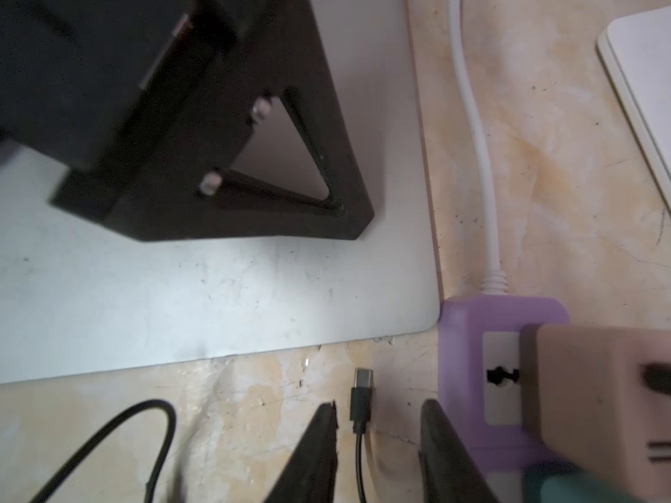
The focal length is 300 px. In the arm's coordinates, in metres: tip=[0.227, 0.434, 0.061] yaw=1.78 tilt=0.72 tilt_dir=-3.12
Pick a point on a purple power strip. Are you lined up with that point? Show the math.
Purple power strip: at (456, 348)
Going straight down, the gripper lands at: (362, 403)
Gap right in the image: about 0.039 m
Gap up in the image: about 0.023 m
Image right, in the arm's axes = (cos(yaw), sin(yaw)) = (cos(1.78), sin(1.78)) = (-0.208, 0.978)
Image up, in the arm's axes = (-sin(yaw), cos(yaw)) = (-0.978, -0.208)
Move = gap right * image right + gap up * image up = 0.039 * (-0.208, 0.978) + 0.023 * (-0.978, -0.208) = (-0.031, 0.033) m
New position = tip + move = (0.227, 0.434) + (-0.031, 0.033) = (0.196, 0.467) m
Distance to move = sqrt((-0.031)^2 + 0.033^2) = 0.045 m
Lined up (within 0.02 m)? 0.045 >= 0.02, so no
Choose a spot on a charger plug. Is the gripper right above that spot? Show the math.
Charger plug: at (361, 381)
Going straight down, the gripper lands at: (362, 403)
Gap right in the image: about 0.000 m
Gap up in the image: about 0.008 m
Image right, in the arm's axes = (cos(yaw), sin(yaw)) = (cos(1.78), sin(1.78)) = (-0.208, 0.978)
Image up, in the arm's axes = (-sin(yaw), cos(yaw)) = (-0.978, -0.208)
Move = gap right * image right + gap up * image up = 0.000 * (-0.208, 0.978) + 0.008 * (-0.978, -0.208) = (-0.008, -0.002) m
New position = tip + move = (0.227, 0.434) + (-0.008, -0.002) = (0.219, 0.432) m
Distance to move = sqrt((-0.008)^2 + (-0.002)^2) = 0.008 m
Lined up (within 0.02 m)? 0.008 < 0.02, so yes
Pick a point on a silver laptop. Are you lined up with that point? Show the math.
Silver laptop: at (178, 296)
Going straight down, the gripper lands at: (362, 403)
Gap right in the image: about -0.080 m
Gap up in the image: about 0.042 m
Image right, in the arm's axes = (cos(yaw), sin(yaw)) = (cos(1.78), sin(1.78)) = (-0.208, 0.978)
Image up, in the arm's axes = (-sin(yaw), cos(yaw)) = (-0.978, -0.208)
Move = gap right * image right + gap up * image up = -0.080 * (-0.208, 0.978) + 0.042 * (-0.978, -0.208) = (-0.024, -0.087) m
New position = tip + move = (0.227, 0.434) + (-0.024, -0.087) = (0.203, 0.347) m
Distance to move = sqrt((-0.024)^2 + (-0.087)^2) = 0.090 m
Lined up (within 0.02 m)? 0.090 >= 0.02, so no
